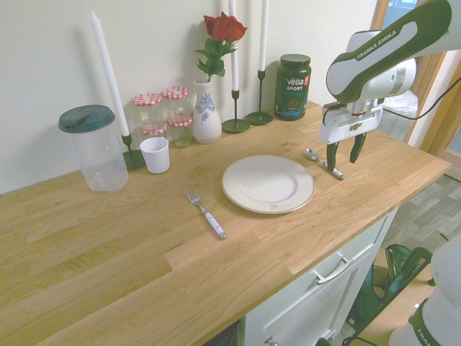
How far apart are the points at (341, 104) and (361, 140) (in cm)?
15.4
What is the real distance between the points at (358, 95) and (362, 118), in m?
0.201
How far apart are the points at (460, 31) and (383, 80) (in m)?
0.168
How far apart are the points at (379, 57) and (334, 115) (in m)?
0.213
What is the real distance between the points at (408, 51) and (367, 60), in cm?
7.3
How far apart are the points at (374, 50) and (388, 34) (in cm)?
3.2
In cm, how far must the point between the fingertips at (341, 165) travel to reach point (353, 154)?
4.7
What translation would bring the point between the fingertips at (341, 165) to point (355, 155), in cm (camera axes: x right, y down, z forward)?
3.9, -2.9, -0.2
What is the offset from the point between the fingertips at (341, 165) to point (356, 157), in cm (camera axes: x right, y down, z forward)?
4.3, -2.3, 0.0
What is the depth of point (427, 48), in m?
0.424
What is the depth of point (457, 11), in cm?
38.1
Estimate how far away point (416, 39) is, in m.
0.420
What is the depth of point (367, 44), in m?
0.498
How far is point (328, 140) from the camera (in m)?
0.711
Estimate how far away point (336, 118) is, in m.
0.690
